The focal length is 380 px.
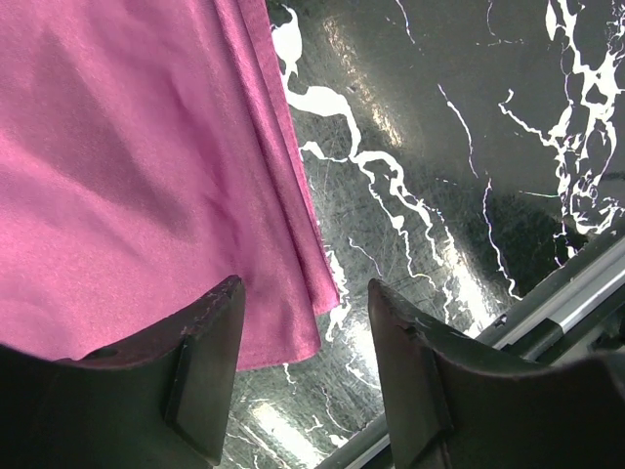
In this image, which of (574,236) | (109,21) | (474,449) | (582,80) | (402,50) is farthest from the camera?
(574,236)

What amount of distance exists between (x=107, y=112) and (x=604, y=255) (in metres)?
0.317

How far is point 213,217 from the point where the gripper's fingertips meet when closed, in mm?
49

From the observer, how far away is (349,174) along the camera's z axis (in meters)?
0.177

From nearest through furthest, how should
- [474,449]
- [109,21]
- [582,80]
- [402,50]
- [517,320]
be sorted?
[474,449] < [109,21] < [402,50] < [582,80] < [517,320]

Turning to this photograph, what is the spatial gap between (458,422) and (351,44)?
14.8 centimetres

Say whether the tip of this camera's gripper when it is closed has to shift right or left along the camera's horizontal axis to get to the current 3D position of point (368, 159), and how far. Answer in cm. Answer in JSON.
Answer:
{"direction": "right", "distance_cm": 2.7}

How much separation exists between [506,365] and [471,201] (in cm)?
15.2

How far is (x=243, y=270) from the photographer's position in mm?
167

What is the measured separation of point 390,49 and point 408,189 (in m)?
0.065

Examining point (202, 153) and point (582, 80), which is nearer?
point (202, 153)

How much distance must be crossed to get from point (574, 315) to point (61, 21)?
32.6 cm

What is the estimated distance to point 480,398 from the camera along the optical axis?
5.5 cm

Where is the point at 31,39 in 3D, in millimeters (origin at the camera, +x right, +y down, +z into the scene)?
(-91, -64, 122)

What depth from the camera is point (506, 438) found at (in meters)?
0.054

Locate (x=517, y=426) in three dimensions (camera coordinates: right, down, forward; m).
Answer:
(0.028, 0.026, 0.051)

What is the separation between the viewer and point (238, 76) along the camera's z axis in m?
0.142

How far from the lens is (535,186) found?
217 millimetres

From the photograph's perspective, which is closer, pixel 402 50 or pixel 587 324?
pixel 402 50

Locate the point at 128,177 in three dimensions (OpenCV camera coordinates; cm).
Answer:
(-7.0, -2.3, 14.3)

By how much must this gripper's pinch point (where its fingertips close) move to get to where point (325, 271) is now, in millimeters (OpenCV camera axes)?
(8, -4, 34)

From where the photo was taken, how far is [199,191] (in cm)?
15.2

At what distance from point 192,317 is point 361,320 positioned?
122 millimetres

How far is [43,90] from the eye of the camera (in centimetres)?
12.7

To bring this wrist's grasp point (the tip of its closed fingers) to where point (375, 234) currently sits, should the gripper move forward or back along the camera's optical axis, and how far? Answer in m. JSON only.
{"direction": "forward", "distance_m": 0.042}

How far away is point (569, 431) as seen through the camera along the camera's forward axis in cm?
4.2

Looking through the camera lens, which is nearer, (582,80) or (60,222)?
(60,222)
